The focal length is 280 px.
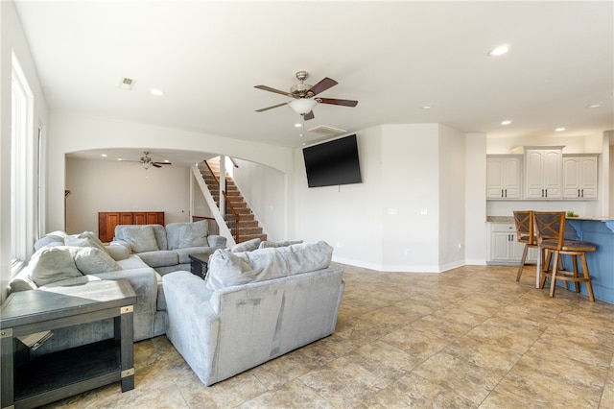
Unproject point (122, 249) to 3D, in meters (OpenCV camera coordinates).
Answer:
(-2.82, 0.68, 4.32)

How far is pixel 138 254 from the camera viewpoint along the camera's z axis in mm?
4699

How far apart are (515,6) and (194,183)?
10063mm

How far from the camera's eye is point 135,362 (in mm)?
2297

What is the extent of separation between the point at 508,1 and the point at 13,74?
13.7 ft

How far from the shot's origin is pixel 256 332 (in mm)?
2119

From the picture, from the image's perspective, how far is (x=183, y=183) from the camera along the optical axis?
10.8 metres

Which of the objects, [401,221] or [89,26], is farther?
[401,221]

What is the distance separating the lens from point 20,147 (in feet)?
10.4

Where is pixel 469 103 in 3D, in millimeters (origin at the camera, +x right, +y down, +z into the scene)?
(2384, -1484, 4152)

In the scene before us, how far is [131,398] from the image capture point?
1.87m

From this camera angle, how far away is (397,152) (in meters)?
5.35

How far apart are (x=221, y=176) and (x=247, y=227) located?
1.63 meters

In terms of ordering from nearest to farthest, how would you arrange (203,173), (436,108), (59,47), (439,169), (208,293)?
(208,293), (59,47), (436,108), (439,169), (203,173)

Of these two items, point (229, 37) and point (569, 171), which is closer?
point (229, 37)

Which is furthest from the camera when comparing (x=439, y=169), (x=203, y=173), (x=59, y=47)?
(x=203, y=173)

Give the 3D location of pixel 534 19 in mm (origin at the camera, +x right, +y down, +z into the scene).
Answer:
(1829, -1482, 2273)

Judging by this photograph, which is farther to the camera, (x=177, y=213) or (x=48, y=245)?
(x=177, y=213)

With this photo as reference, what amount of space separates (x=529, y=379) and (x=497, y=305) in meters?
1.69

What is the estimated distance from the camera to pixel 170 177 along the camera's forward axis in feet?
34.5

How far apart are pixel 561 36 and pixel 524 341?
2.77m

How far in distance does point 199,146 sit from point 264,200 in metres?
2.94

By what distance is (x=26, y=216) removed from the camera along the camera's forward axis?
10.6 feet
